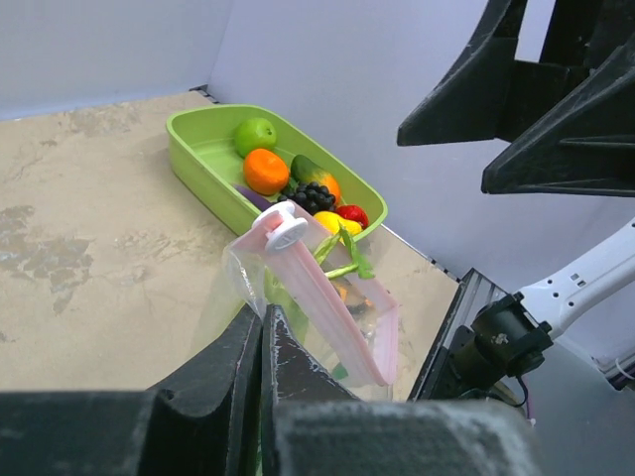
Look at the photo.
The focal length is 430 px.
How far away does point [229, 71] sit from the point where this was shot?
approx. 0.981 metres
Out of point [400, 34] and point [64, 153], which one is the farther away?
point [400, 34]
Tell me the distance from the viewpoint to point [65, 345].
approx. 0.413 metres
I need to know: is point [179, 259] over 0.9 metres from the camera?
nope
